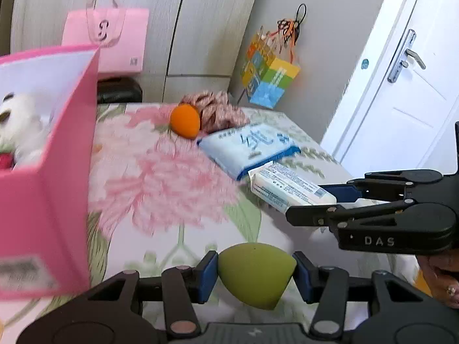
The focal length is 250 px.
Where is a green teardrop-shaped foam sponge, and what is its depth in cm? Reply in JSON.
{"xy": [255, 276], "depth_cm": 12.0}
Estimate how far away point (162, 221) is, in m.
0.204
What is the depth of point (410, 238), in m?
0.126
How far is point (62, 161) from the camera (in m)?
0.101
